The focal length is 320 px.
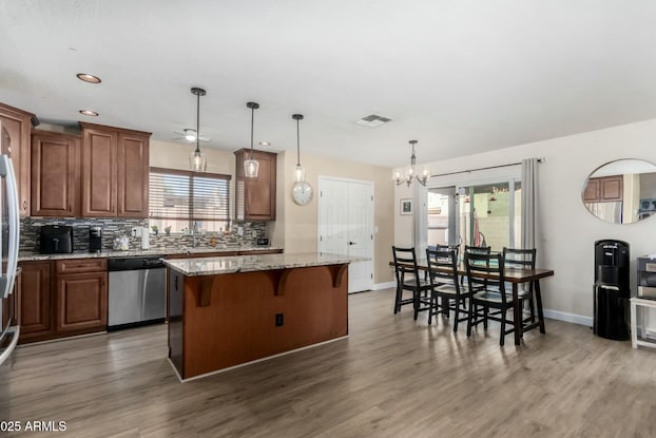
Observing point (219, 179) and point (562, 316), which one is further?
point (219, 179)

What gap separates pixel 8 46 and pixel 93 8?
0.93 meters

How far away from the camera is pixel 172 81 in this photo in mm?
2769

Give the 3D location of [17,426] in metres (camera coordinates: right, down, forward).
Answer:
(-1.97, 1.32, 2.03)

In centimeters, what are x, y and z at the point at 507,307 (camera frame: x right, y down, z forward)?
(194, 96, 346)

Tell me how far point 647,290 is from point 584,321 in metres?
0.81

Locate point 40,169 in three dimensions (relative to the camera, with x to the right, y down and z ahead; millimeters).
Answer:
(-3298, -568, 3707)

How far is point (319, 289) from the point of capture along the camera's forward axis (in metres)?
3.48

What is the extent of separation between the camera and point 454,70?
8.30ft

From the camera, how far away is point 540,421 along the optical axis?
210 centimetres

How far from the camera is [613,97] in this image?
305 centimetres

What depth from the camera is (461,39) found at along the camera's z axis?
2.12 m

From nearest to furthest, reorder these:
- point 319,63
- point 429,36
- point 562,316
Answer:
point 429,36 < point 319,63 < point 562,316

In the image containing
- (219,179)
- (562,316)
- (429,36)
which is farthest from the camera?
(219,179)

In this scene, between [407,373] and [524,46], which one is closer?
[524,46]

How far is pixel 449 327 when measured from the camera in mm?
4017

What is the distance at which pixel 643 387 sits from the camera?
2510mm

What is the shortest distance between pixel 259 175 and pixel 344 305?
104 inches

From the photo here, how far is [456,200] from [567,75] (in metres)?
3.22

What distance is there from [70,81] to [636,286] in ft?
20.6

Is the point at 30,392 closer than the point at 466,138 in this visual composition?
Yes

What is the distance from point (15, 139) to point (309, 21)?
11.5ft

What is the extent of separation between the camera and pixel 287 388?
8.25ft
